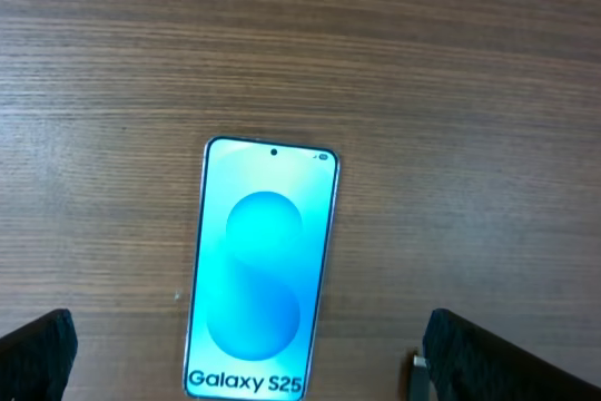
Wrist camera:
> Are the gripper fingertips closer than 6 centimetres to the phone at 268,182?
No.
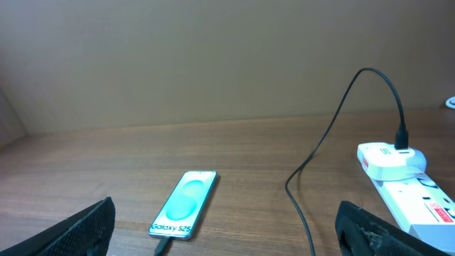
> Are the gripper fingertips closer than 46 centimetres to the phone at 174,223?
Yes.
